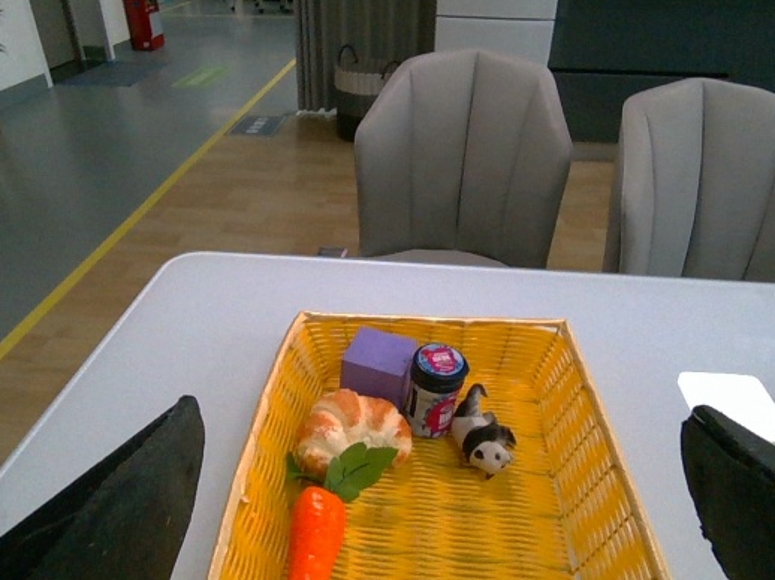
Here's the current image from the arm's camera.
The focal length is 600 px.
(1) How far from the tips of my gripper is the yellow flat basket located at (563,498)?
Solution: Approximately 44 centimetres
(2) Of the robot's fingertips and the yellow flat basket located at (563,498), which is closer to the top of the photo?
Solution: The robot's fingertips
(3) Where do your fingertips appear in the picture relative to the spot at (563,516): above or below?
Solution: Above
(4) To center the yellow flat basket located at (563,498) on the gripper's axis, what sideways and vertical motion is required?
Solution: Right 14 centimetres; down 32 centimetres
